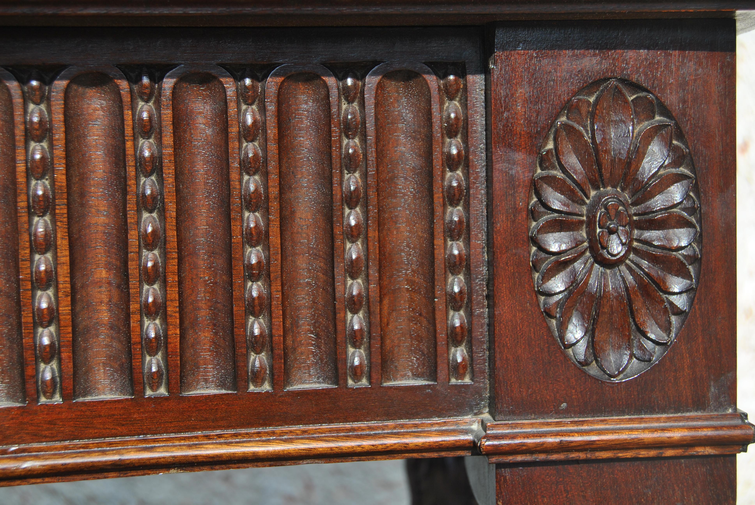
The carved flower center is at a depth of 8in.
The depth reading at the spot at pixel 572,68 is 8in.
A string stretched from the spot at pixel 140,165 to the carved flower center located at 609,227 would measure 6in.
